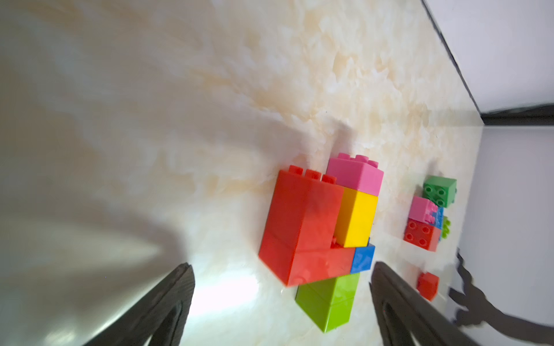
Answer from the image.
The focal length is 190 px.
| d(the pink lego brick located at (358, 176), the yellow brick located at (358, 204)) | 21 millimeters |
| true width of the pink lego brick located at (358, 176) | 26 millimeters |
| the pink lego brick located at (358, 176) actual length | 45 millimeters |
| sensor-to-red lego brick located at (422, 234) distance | 275 millimeters |
